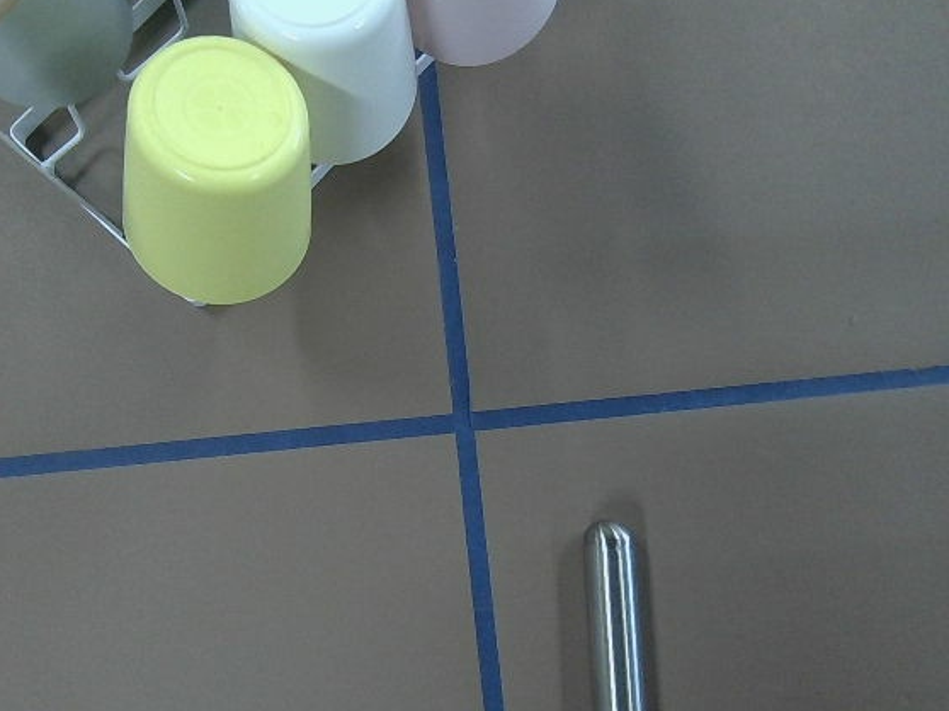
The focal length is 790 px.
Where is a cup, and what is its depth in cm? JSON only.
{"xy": [218, 135], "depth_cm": 25.1}
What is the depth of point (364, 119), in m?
0.304
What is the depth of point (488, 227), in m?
0.409
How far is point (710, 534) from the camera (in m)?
0.397
